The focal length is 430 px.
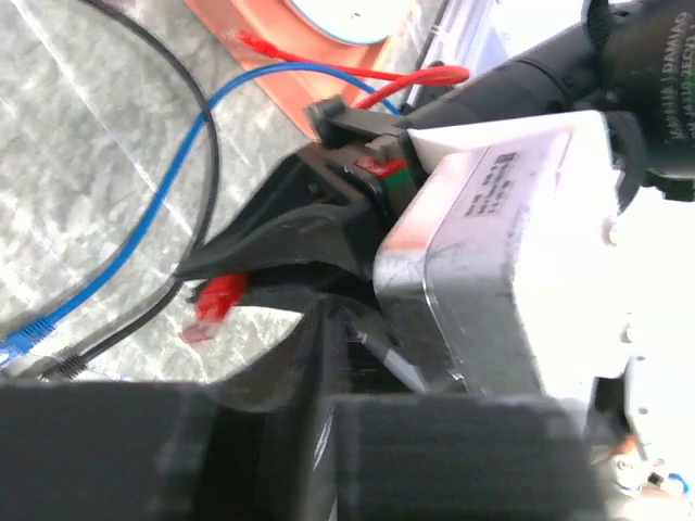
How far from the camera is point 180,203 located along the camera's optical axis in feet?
1.046

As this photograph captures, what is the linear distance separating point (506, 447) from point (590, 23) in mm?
168

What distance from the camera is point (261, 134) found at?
14.31 inches

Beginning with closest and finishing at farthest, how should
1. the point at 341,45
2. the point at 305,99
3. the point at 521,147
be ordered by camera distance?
the point at 521,147
the point at 305,99
the point at 341,45

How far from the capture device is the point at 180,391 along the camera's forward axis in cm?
3.4

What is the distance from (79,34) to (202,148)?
0.333 feet

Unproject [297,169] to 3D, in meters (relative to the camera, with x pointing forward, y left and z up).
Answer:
(0.174, 0.020, 0.038)

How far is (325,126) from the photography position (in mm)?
168

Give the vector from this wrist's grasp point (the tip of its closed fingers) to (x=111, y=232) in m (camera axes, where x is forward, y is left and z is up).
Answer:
(0.137, 0.154, 0.038)

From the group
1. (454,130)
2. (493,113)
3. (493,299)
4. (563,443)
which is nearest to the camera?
(563,443)

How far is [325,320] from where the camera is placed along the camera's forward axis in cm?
12.4

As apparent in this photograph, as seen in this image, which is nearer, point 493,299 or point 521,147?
point 493,299

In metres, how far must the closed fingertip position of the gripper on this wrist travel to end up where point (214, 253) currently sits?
0.059

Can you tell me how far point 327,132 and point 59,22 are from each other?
0.709ft

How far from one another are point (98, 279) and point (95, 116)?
107 mm

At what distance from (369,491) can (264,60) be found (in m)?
0.361

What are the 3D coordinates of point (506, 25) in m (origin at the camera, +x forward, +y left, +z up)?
(0.650, -0.248, 0.368)

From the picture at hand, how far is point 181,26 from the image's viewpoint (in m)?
0.312

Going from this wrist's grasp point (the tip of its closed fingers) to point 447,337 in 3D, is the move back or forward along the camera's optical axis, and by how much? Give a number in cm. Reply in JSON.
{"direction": "back", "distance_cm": 7.7}

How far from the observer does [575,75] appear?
0.464 ft

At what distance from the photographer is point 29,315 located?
0.258 m

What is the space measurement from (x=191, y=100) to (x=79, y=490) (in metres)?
0.337

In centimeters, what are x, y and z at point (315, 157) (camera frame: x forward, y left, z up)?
(16.0, 1.2, 4.0)

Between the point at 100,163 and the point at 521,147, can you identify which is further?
the point at 100,163

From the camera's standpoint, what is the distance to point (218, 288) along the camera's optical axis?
17.0 centimetres

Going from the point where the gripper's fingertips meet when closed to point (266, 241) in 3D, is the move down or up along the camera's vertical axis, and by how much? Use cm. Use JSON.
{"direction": "up", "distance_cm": 2.5}

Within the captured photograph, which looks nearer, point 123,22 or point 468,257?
point 468,257
